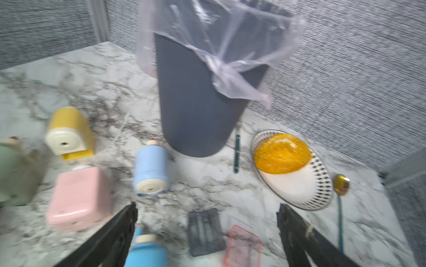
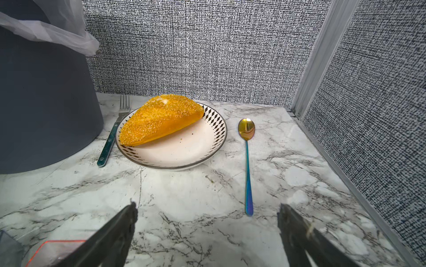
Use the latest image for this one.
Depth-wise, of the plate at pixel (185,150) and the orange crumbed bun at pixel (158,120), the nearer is the orange crumbed bun.
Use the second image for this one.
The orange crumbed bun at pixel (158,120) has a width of 7.5 centimetres.
